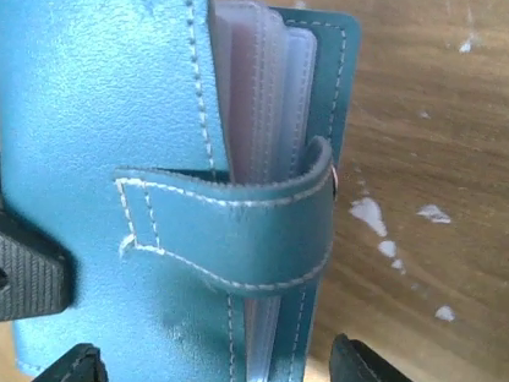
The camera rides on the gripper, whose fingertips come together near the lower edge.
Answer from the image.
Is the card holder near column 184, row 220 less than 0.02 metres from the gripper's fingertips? nope
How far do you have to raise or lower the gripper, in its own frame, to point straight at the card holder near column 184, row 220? up by 0.029 metres
